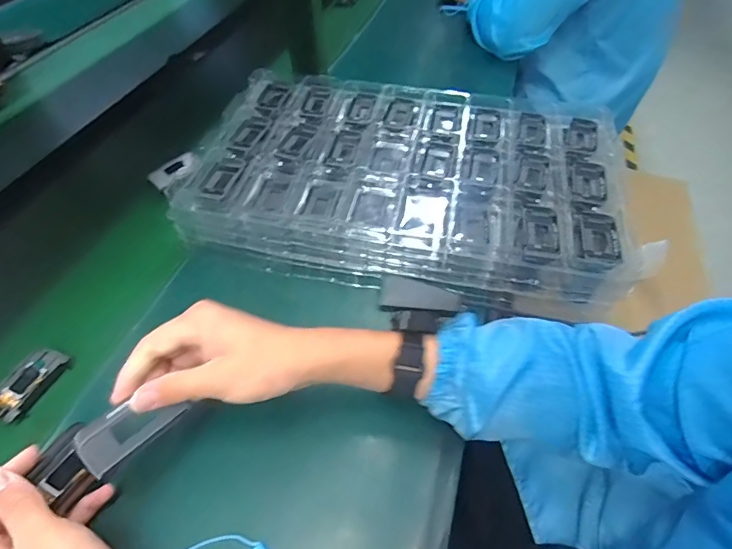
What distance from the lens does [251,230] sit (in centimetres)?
49.0

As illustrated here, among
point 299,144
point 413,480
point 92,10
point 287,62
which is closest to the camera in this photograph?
point 413,480

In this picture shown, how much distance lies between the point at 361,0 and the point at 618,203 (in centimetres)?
117.0

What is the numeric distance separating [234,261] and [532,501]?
17.80 inches

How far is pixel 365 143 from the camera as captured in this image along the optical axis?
1.878 ft

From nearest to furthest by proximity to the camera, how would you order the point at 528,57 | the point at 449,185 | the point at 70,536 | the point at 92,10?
1. the point at 70,536
2. the point at 449,185
3. the point at 528,57
4. the point at 92,10

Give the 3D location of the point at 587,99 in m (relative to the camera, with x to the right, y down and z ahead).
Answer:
(0.498, -0.396, 0.978)

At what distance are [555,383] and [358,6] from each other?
54.11 inches

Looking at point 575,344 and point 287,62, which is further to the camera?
point 287,62

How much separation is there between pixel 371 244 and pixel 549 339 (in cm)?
20.6

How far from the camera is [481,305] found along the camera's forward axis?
0.479 metres

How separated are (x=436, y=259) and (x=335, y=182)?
0.532 ft

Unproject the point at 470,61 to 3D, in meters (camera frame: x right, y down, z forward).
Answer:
(0.212, -0.435, 0.886)

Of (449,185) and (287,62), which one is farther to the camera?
(287,62)

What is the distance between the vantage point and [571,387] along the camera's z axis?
336 mm

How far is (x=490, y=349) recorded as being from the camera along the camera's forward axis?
0.349m

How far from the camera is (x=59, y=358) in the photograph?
0.436 meters

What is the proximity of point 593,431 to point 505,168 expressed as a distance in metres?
0.323

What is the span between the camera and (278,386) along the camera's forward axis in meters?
0.333

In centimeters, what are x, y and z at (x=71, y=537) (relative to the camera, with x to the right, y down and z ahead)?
(-19.0, 16.9, 28.0)

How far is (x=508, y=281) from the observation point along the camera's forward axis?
17.99 inches

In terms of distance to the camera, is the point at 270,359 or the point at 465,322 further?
the point at 465,322

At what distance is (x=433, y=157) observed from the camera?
55.1cm
